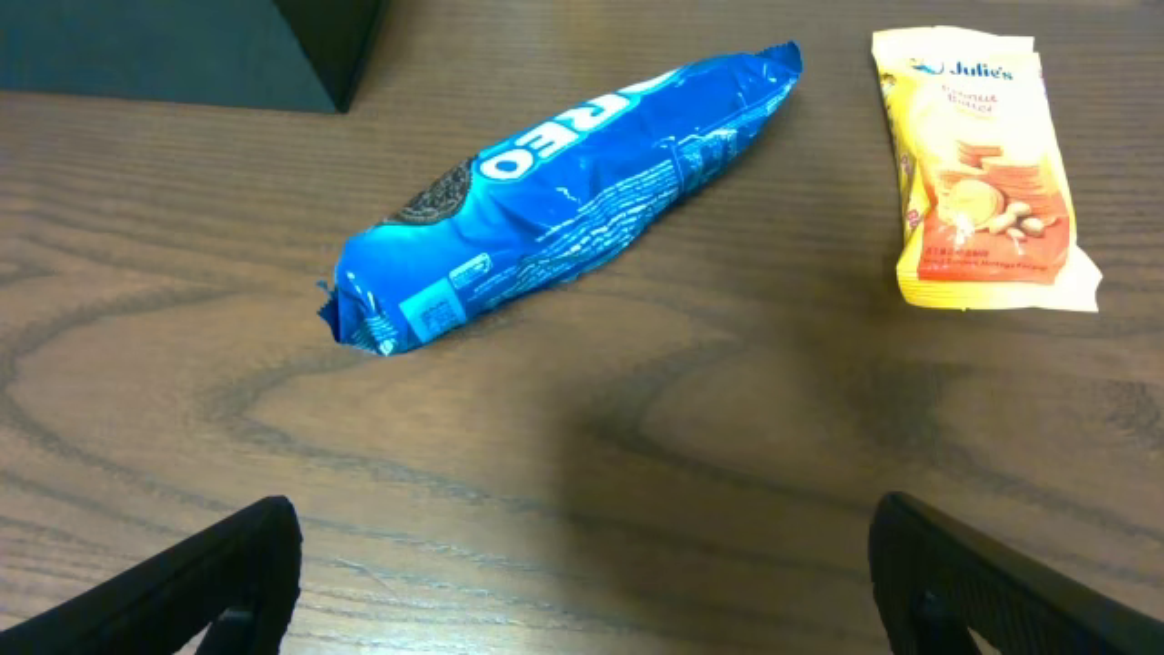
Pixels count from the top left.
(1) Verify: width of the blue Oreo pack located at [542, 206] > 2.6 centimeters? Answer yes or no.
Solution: yes
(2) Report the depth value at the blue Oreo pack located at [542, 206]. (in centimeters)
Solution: Approximately 19.4 centimeters.
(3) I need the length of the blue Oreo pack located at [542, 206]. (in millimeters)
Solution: Estimated 170 millimeters.
